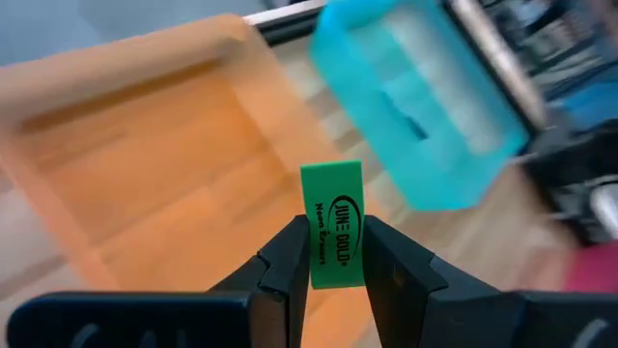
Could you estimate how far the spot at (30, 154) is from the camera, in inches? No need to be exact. 9 inches.
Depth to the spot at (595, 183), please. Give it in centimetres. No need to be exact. 47 centimetres.
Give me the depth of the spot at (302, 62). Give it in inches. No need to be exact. 14 inches.
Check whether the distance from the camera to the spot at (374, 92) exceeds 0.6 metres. No.
